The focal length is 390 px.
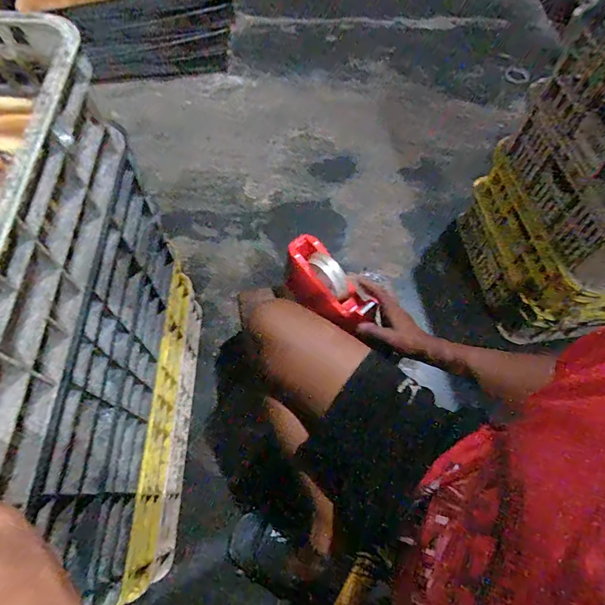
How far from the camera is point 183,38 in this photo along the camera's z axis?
53.24 inches

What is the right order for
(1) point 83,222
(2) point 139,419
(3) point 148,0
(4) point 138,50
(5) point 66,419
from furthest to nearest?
1. (4) point 138,50
2. (3) point 148,0
3. (2) point 139,419
4. (1) point 83,222
5. (5) point 66,419

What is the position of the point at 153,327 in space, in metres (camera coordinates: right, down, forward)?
(-0.240, 0.040, 0.629)

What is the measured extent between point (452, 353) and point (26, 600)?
1.809 feet

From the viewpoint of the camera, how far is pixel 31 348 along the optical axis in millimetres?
336

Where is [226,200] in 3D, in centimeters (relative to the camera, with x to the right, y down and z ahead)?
(-23.3, -31.2, 120.3)

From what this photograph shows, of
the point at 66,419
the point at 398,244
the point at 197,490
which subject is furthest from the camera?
the point at 398,244

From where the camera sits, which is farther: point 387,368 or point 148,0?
point 148,0

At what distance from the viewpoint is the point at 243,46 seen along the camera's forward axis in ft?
4.54

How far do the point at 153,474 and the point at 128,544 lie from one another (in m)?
0.12

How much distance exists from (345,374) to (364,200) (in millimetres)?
796

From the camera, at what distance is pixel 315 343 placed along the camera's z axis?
0.63 m

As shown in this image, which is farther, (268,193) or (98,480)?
(268,193)

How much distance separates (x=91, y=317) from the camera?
1.415 feet

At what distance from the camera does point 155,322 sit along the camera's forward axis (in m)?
0.64

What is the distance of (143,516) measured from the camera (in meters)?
0.60

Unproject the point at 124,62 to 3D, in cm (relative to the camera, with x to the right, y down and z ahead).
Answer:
(-64.5, -86.9, 143.0)

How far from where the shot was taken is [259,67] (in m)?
1.45

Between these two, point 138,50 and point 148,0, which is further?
point 138,50

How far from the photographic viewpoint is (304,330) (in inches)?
24.70

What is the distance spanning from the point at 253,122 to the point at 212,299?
2.404 feet

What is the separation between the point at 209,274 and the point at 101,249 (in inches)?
22.53

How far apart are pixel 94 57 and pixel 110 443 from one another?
148.5 cm
